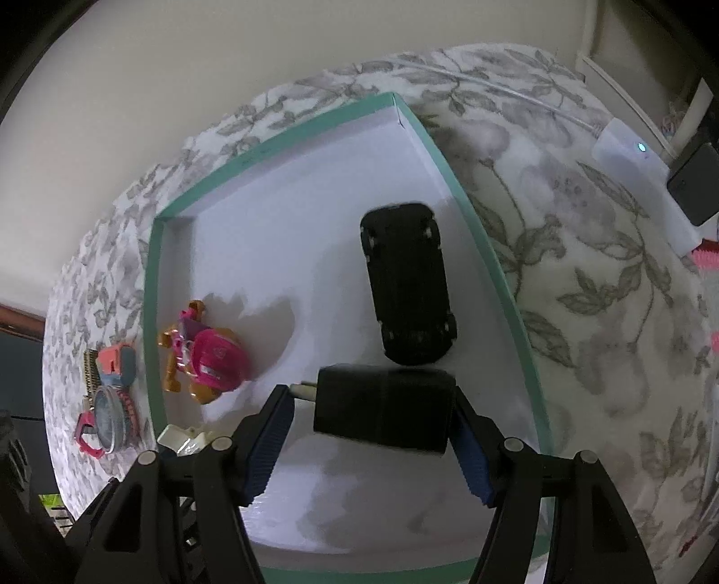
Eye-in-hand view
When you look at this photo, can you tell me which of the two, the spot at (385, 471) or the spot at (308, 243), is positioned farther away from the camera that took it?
spot at (308, 243)
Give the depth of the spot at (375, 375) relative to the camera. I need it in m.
0.099
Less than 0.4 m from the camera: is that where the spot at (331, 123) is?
Yes
